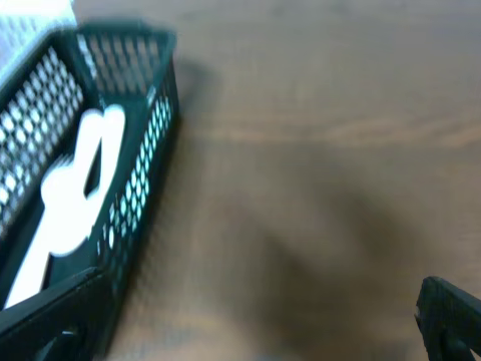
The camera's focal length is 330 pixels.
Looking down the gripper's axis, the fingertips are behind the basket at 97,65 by 11.1 inches.
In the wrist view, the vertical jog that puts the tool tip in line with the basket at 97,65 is 1.5 inches up.
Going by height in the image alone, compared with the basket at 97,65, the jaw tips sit lower.
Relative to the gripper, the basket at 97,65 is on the left.
